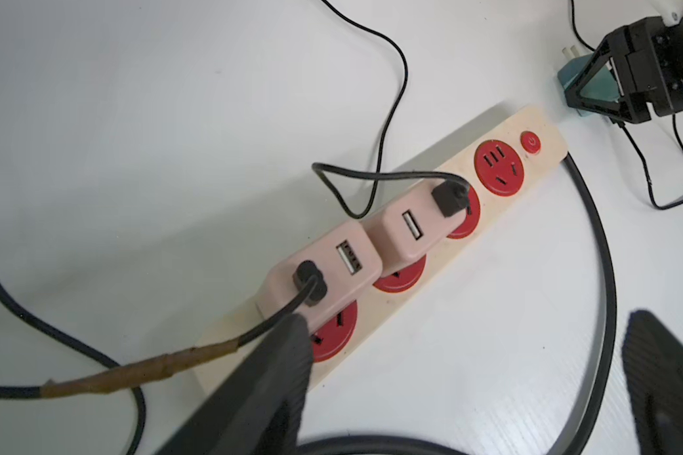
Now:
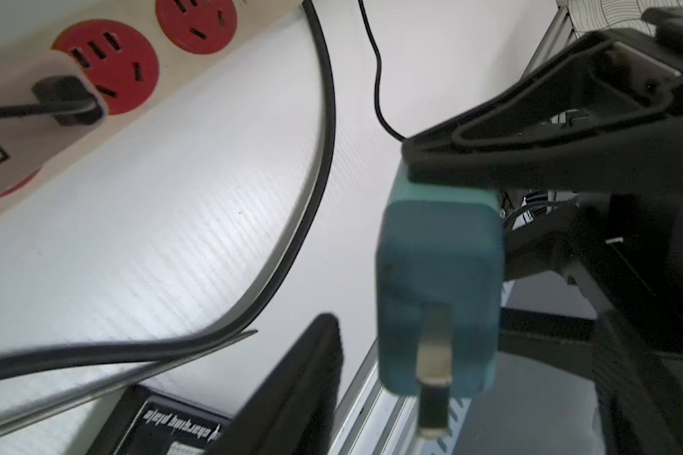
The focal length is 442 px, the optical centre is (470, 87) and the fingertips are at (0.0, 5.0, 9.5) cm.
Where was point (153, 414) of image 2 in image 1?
out of view
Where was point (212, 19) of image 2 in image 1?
[508, 171]
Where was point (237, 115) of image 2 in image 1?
[531, 254]
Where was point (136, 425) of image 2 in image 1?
out of view
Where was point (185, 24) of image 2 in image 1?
[493, 175]
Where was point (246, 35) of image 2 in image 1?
[531, 181]
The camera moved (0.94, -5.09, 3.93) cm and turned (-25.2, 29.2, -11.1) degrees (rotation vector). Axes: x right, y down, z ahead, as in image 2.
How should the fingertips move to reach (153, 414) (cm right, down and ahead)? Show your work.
Same point in image 1: out of view, so can't triangulate
Estimated depth: about 19.0 cm
Right of the camera: about -13.7 cm
Down from the camera: about 13.2 cm
From the fingertips = (right, down, depth) - fingertips = (-13.7, 13.2, 19.0) - (0.0, 5.0, 9.5) = (-13.7, 8.2, 9.5) cm
Between the fingers? no
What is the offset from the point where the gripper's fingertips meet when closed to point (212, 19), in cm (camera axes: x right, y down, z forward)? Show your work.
Same point in image 1: (508, 171)
Lens distortion: small, but non-square pixels can throw off triangulation
Estimated depth: about 20.8 cm
Right of the camera: about -12.1 cm
Down from the camera: about -3.0 cm
From the fingertips = (right, down, depth) - fingertips = (-12.1, -3.0, 20.8) - (0.0, 5.0, 9.5) = (-12.1, -8.0, 11.3) cm
Between the fingers? no
